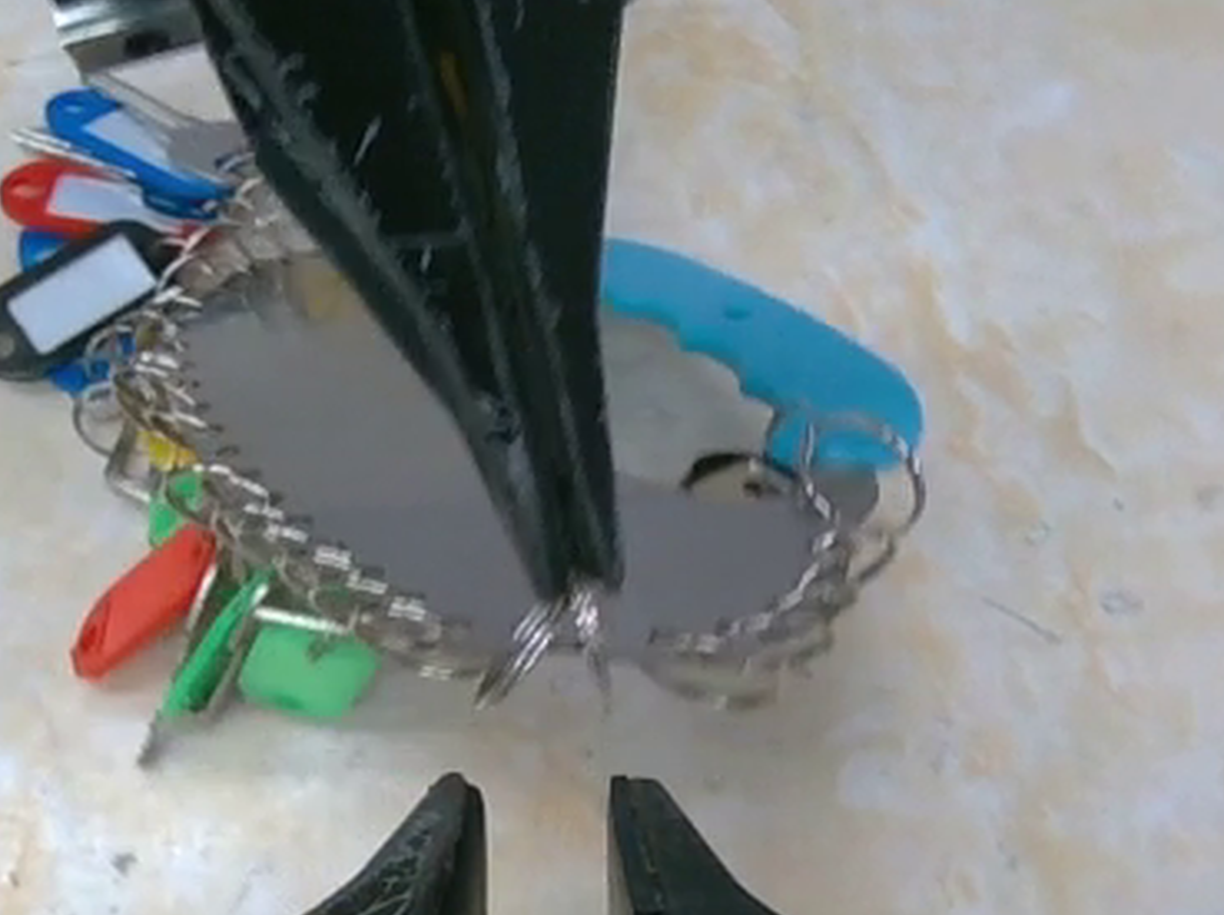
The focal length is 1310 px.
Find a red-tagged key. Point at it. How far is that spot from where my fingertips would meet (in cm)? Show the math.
Where the fingertips would meet: at (554, 804), depth: about 14.9 cm
Red-tagged key: at (61, 200), depth: about 29.6 cm
Ahead = object depth - fingertip depth = 29.6 - 14.9 = 14.7 cm
Right of the fingertips: about -11.7 cm
Down from the fingertips: about -11.8 cm
Total distance = sqrt(ahead^2 + right^2 + down^2) = sqrt(14.7^2 + (-11.7)^2 + (-11.8)^2) = 22.2 cm
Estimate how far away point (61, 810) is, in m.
0.27
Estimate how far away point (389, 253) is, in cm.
13.6
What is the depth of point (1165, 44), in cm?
34.6
